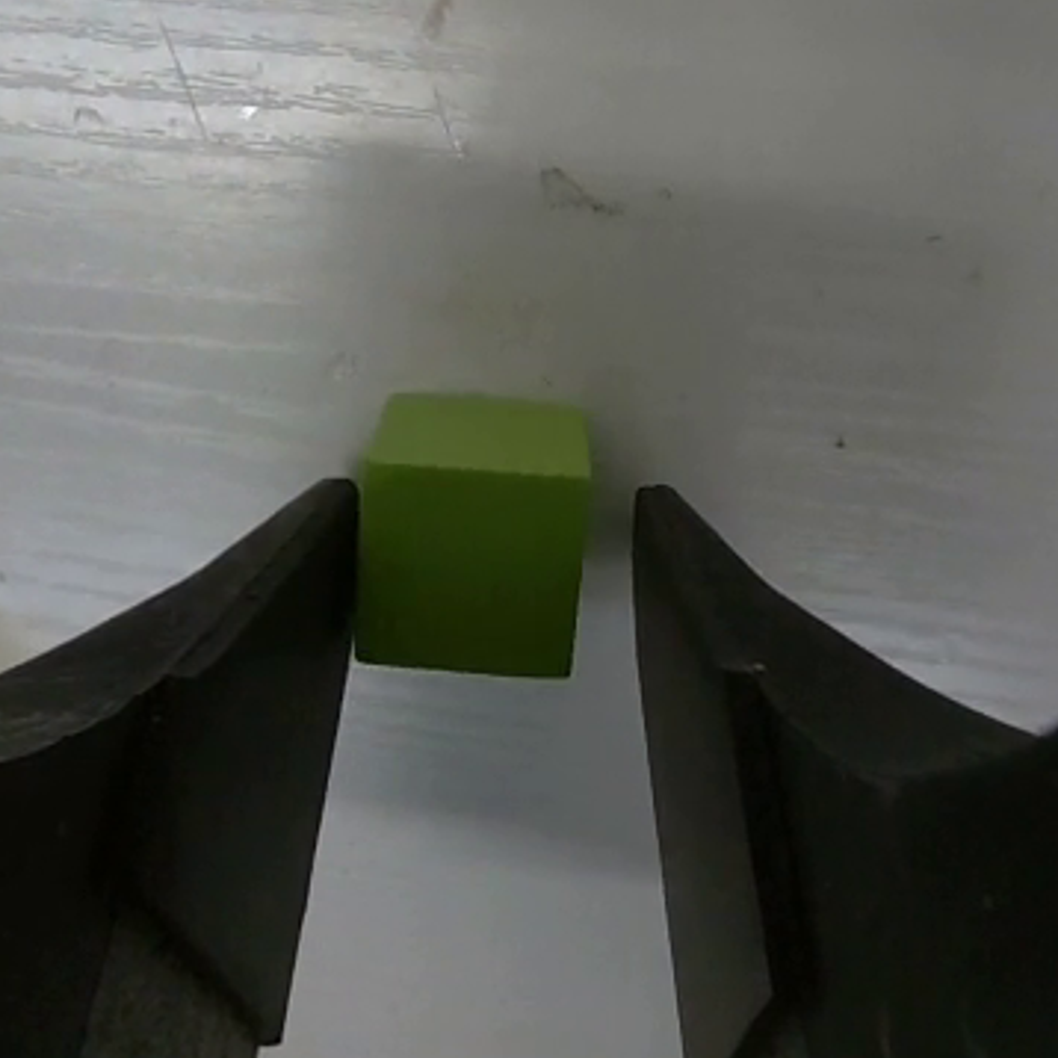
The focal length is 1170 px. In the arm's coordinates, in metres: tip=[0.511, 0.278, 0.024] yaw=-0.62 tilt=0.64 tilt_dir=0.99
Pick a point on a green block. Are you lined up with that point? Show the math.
Green block: pixel (474, 486)
Spot straight below the gripper: (491, 509)
Offset right in the picture ≈ -0.001 m
Offset up in the picture ≈ 0.009 m
Picture right, in the arm's axes = (cos(yaw), sin(yaw)) = (cos(-0.62), sin(-0.62)) = (0.814, -0.581)
Picture up, in the arm's axes = (-sin(yaw), cos(yaw)) = (0.581, 0.814)
Move = offset right × picture right + offset up × picture up = -0.001 × (0.814, -0.581) + 0.009 × (0.581, 0.814) = (0.004, 0.008) m
New position = tip + move = (0.511, 0.278) + (0.004, 0.008) = (0.515, 0.286) m
Distance to move = √(0.004² + 0.008²) = 0.009 m
Lined up (within 0.02 m)? 0.009 < 0.02, so yes
